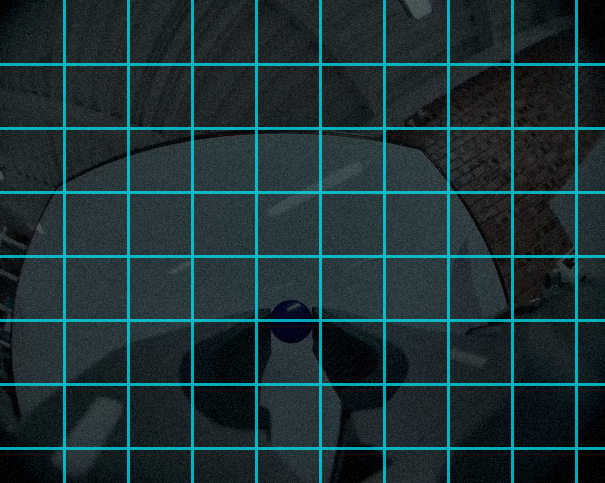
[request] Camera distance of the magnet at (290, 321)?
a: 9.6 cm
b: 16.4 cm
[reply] a
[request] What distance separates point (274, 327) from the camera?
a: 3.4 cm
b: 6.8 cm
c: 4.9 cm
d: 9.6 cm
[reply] d
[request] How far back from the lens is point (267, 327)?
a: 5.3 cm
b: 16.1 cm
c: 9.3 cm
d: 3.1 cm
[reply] c
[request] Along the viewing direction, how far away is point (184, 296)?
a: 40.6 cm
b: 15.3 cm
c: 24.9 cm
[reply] b
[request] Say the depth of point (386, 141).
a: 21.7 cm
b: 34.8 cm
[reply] b
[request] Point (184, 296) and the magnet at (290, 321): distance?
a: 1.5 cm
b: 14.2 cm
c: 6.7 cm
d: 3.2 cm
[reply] b
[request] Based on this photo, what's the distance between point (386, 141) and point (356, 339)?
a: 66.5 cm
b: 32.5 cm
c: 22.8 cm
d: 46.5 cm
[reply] d
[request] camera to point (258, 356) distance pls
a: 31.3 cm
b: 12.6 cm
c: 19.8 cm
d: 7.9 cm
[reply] d
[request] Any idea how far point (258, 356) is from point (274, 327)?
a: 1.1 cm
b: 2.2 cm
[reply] b
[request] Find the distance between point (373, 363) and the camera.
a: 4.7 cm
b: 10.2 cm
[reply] a
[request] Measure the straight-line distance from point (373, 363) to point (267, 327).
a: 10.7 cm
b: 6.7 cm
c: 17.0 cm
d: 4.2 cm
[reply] b
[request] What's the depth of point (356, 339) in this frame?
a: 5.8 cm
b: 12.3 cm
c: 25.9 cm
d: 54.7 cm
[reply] a
